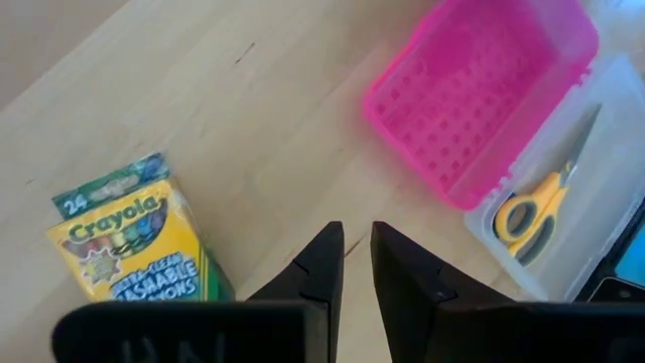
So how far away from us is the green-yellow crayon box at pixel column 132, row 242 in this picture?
Close to 19.8 centimeters.

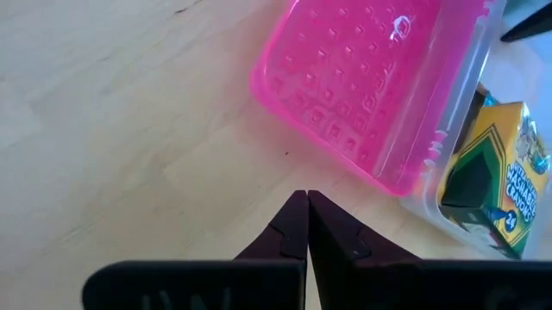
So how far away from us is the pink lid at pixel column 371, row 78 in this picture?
Close to 20.1 centimeters.

